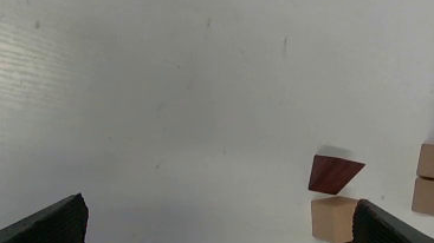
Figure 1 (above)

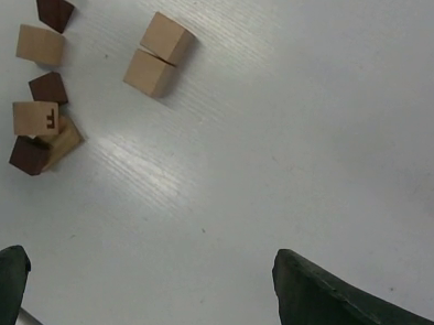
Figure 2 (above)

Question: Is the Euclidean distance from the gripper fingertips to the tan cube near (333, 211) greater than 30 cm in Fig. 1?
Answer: No.

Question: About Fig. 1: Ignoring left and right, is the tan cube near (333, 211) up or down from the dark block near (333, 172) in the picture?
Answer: Down.

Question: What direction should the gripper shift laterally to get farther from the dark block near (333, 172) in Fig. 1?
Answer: Left.

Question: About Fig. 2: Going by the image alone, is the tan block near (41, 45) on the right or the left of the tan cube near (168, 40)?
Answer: Left.

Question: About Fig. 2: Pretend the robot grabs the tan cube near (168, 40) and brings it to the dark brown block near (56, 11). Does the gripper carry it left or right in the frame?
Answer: Left.

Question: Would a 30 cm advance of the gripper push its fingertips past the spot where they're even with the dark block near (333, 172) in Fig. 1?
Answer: Yes.

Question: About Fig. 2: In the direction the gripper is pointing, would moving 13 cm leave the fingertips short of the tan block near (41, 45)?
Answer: Yes.

